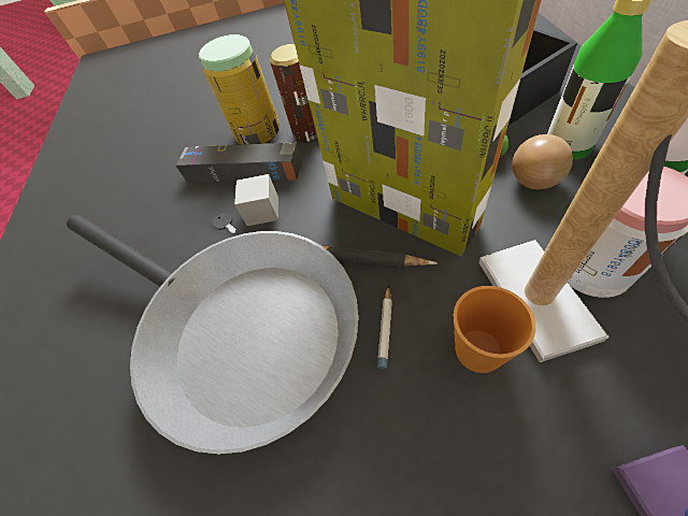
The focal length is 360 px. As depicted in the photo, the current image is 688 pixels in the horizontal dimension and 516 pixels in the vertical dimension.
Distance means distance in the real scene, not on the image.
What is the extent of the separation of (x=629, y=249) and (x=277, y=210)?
1.313 ft

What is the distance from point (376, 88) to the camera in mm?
320

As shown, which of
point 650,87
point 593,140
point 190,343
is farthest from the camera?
point 593,140

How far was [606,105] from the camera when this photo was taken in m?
0.42

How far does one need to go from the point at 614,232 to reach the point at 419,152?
0.18 metres

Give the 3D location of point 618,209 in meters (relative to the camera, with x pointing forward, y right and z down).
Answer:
(0.248, 0.189, -0.034)

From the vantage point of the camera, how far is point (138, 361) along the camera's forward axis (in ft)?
1.21

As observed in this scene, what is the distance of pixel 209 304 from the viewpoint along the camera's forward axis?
17.31 inches

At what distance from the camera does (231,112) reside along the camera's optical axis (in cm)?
55.0

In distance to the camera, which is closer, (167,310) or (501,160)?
(167,310)

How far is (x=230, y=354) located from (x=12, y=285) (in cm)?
36.8

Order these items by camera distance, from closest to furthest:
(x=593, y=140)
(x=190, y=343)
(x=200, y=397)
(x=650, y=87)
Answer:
(x=650, y=87), (x=200, y=397), (x=190, y=343), (x=593, y=140)

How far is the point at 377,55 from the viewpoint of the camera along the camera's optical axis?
294 mm

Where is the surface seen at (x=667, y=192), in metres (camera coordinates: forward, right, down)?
(0.293, 0.263, -0.053)

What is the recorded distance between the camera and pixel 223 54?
1.627 ft

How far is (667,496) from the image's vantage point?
0.27m

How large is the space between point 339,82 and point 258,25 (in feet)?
2.27

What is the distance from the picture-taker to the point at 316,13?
300mm

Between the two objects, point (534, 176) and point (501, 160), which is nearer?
point (534, 176)

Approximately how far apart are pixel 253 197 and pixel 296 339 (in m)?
0.20

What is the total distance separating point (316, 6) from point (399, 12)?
0.08 metres

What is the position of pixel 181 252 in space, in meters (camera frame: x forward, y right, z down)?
(0.499, -0.226, -0.008)
